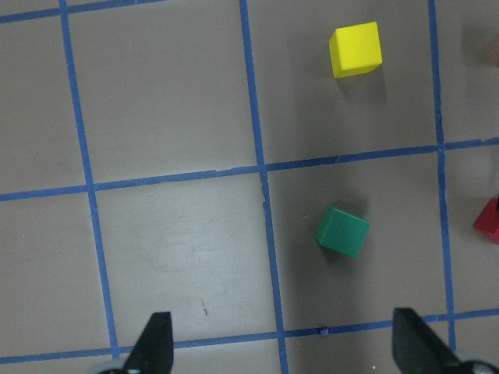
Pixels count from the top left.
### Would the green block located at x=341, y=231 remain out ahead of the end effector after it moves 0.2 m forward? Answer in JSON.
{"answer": true}

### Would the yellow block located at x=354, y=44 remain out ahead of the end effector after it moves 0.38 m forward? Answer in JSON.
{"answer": false}

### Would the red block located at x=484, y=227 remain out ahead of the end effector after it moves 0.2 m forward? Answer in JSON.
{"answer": true}

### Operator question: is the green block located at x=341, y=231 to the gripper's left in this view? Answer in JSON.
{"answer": false}

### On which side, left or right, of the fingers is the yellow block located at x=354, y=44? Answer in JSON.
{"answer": "right"}

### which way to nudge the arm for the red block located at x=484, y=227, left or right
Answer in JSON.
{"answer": "right"}

